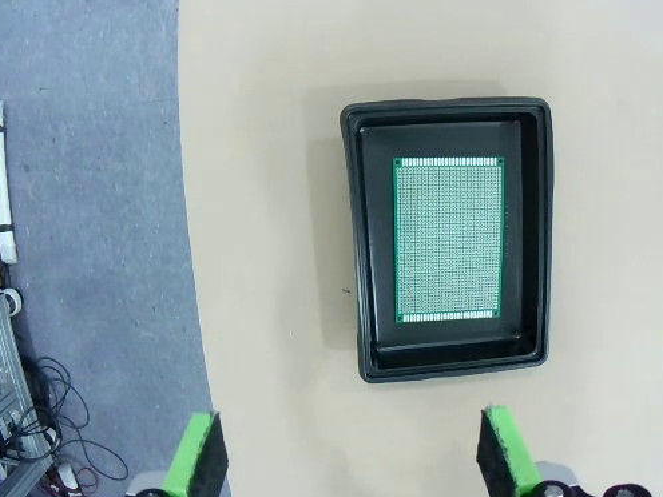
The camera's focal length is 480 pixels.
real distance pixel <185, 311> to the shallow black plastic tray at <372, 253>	42 in
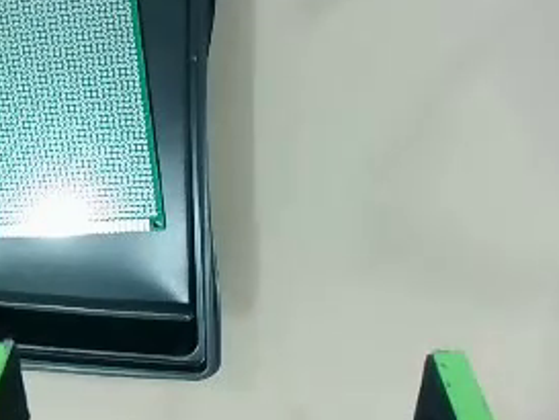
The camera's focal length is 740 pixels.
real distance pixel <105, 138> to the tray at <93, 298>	3 in
